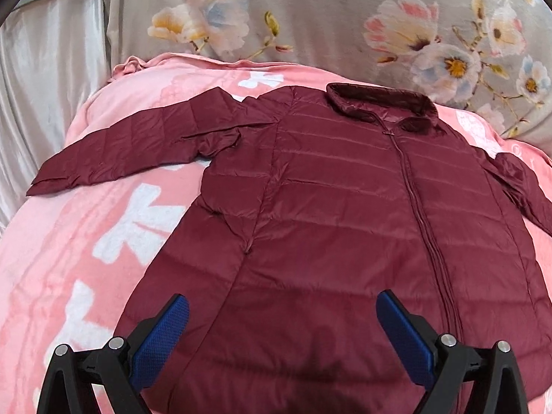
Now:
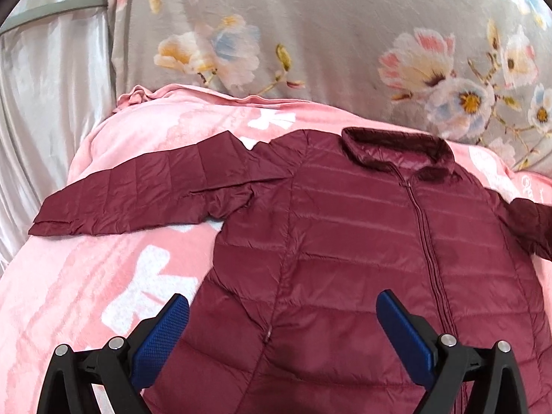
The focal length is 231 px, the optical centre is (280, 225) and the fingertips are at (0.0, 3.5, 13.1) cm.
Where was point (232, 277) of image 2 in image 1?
[217, 200]
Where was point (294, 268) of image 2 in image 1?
[276, 191]
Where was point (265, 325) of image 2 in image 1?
[246, 237]
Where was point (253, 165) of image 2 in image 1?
[241, 112]
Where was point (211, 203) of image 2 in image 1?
[201, 144]
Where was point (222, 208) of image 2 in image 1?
[211, 147]
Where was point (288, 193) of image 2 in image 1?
[273, 134]
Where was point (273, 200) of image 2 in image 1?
[259, 140]
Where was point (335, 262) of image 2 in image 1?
[316, 186]
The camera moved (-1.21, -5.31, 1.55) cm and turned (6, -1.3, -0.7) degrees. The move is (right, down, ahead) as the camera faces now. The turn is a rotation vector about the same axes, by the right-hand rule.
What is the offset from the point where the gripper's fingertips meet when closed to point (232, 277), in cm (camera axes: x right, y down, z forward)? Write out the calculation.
In image 1: (217, 200)
Lens distortion: too large to triangulate
Estimated depth ≈ 21.4 cm
Right of the camera ≈ -4.7 cm
Down from the camera ≈ 5.1 cm
Offset = (right, down, depth) - fingertips = (-4.7, 5.1, 21.4) - (0.0, 3.5, 13.1) = (-4.7, 1.6, 8.3) cm
Between the fingers? no
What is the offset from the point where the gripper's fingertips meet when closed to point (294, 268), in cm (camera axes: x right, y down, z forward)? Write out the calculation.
In image 1: (276, 191)
Lens distortion: small
Without the rotation = (276, 191) rotated by (-6, 1.3, 0.7) degrees = (282, 215)
Parallax in y = 215 - 268 = -53 px
Pixels from centre = 215 - 225 = -10 px
Depth = (focal length * move down - pixels from centre * move ahead) / parallax = (231 * (-5.31) - (-10) * 1.55) / (-53) = (-1226.61 - (-15.5)) / (-53) = -1211.11 / (-53) = 22.9 cm
Right of the camera = (x - centre x) * depth / focal length = (294 - 280) * 22.9 / 231 = 1.4 cm
Down from the camera = (y - centre y) * depth / focal length = (268 - 225) * 22.9 / 231 = 4.3 cm
Offset = (right, down, depth) - fingertips = (1.4, 4.3, 22.9) - (0.0, 3.5, 13.1) = (1.4, 0.8, 9.8) cm
Between the fingers? no
